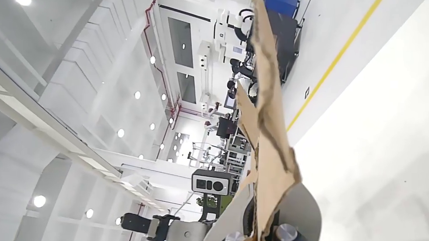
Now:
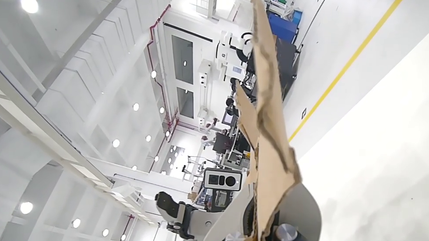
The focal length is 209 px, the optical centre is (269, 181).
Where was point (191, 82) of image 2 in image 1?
[191, 65]
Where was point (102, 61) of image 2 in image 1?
[99, 50]
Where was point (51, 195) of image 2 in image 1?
[62, 187]
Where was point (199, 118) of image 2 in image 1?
[202, 103]
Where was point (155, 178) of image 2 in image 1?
[162, 166]
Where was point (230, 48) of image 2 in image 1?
[228, 27]
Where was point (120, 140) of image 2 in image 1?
[124, 129]
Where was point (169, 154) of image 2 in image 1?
[174, 141]
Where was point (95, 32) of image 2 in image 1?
[90, 20]
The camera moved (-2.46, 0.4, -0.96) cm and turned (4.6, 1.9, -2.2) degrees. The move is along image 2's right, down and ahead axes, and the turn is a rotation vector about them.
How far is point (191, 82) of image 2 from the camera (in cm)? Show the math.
Same point in image 1: (191, 65)
Lens distortion: small
Corrected for the turn = (191, 65) rotated by (-4.6, -1.9, 2.2) degrees = (190, 82)
Parallax in x = 190 - 191 = -1 px, too small to triangulate
Estimated depth ~ 651.2 cm
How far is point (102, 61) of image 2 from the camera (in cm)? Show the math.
Same point in image 1: (99, 50)
Lens distortion: too large to triangulate
Estimated depth ~ 403.8 cm
